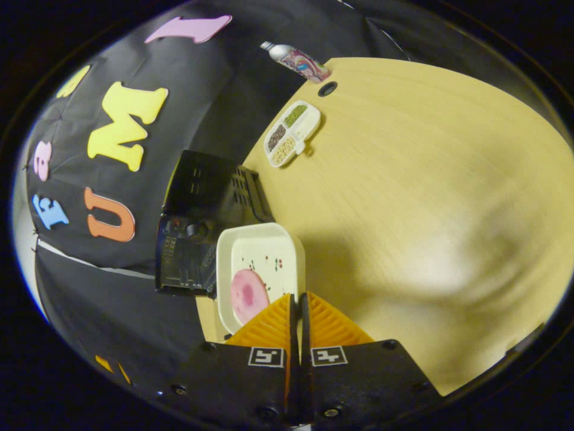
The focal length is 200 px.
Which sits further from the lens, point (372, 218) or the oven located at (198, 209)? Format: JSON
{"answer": "oven located at (198, 209)"}
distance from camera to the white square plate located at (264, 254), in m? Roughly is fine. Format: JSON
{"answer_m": 0.19}
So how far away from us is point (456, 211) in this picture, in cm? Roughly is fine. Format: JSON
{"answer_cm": 12}
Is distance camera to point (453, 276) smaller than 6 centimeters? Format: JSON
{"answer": false}
